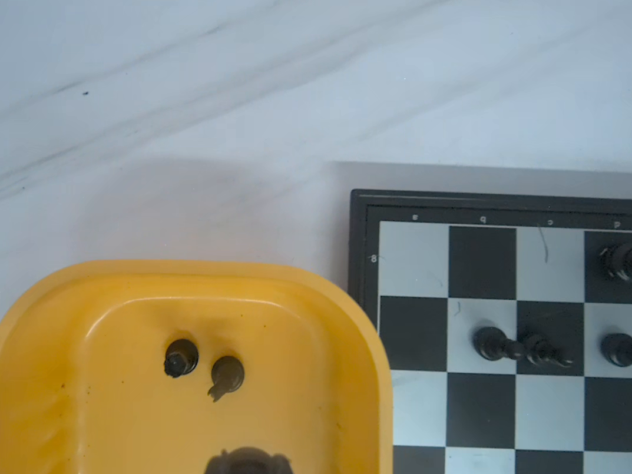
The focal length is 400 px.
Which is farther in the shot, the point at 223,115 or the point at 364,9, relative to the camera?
the point at 364,9

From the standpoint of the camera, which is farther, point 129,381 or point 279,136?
point 279,136

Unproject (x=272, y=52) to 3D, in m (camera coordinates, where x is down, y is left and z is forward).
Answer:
(-0.099, 0.027, 0.232)

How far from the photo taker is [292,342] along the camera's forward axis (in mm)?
215

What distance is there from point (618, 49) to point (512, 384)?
195 mm

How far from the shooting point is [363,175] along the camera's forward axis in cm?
23.6

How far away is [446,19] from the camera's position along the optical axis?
0.830 feet

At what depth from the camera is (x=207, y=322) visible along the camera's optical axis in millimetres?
207

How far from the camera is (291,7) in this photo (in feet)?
0.775

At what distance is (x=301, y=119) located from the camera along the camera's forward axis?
23.2cm

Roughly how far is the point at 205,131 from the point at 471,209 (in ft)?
0.488

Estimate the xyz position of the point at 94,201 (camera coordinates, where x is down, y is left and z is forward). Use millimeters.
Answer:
(-19, 125, 206)

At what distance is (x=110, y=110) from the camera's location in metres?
0.212

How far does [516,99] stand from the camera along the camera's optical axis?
0.257 metres

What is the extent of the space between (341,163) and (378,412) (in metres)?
0.127

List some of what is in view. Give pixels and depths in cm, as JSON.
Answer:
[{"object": "yellow plastic tray", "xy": [31, 401], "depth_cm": 15.7}]

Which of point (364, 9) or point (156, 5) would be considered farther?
point (364, 9)

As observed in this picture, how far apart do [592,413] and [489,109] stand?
161 mm
